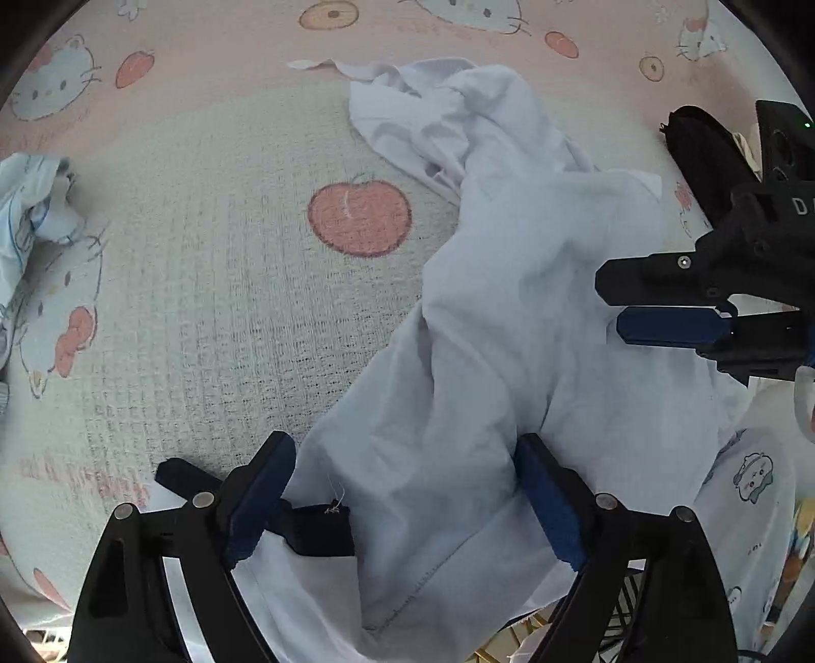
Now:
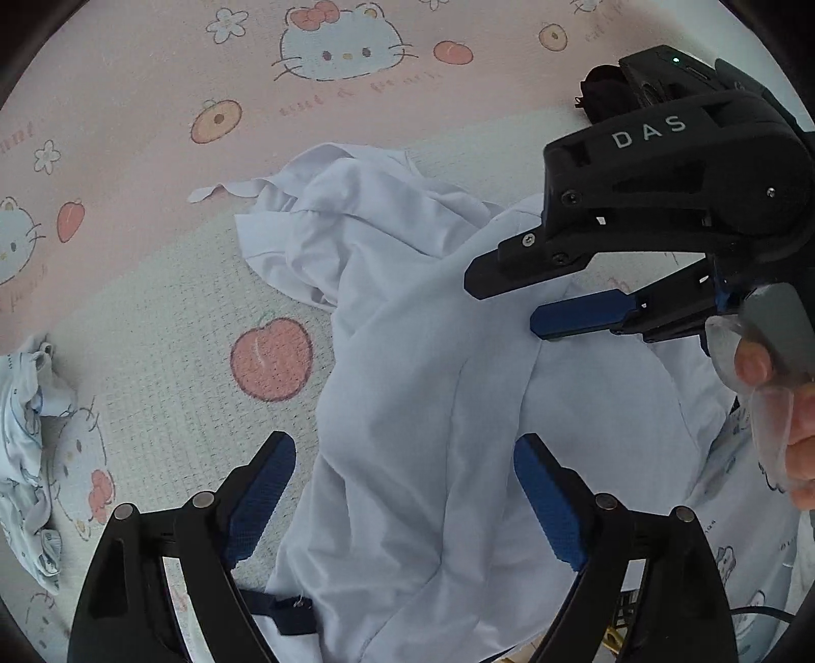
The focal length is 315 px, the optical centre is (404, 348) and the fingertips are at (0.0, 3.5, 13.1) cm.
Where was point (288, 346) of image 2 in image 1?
[383, 207]
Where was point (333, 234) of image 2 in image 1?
[464, 123]
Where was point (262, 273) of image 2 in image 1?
[370, 137]
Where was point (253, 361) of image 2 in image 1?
[338, 211]
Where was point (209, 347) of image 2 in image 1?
[284, 187]
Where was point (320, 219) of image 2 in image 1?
[463, 103]
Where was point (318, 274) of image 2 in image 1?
[446, 147]
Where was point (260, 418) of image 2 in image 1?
[331, 269]
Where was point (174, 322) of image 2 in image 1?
[245, 159]
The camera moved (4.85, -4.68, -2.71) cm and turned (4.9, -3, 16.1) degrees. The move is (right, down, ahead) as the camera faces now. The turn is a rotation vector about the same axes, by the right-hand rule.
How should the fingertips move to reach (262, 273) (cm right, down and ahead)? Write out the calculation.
Same point in image 1: (370, 137)
Lens distortion: too large to triangulate
Depth ≈ 26.3 cm
Right of the camera ≈ -13.1 cm
Down from the camera ≈ -6.9 cm
From the fingertips = (right, down, depth) - fingertips = (-13.1, -6.9, 26.3) - (0.0, 3.5, 13.1) = (-13.1, -10.4, 13.2) cm
Between the fingers? no
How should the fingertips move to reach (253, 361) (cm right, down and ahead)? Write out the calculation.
Same point in image 1: (338, 211)
Lens distortion: too large to triangulate
Depth ≈ 24.8 cm
Right of the camera ≈ -12.9 cm
Down from the camera ≈ 1.1 cm
From the fingertips = (right, down, depth) - fingertips = (-12.9, 1.1, 24.8) - (0.0, 3.5, 13.1) = (-12.9, -2.4, 11.7) cm
Between the fingers? no
